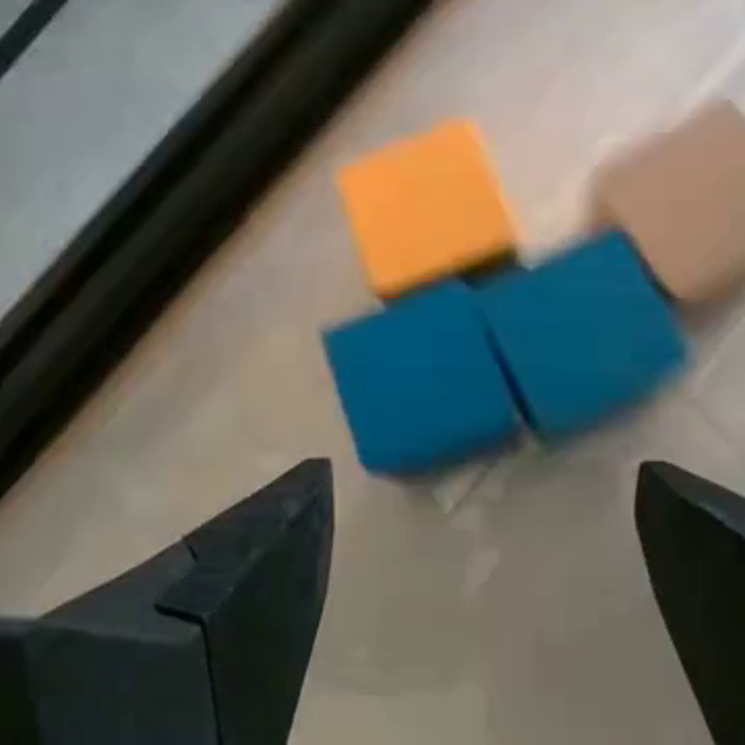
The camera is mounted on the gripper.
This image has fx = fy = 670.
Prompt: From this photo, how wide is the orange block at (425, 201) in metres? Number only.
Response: 0.030

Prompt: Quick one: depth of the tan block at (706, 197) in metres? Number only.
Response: 0.124

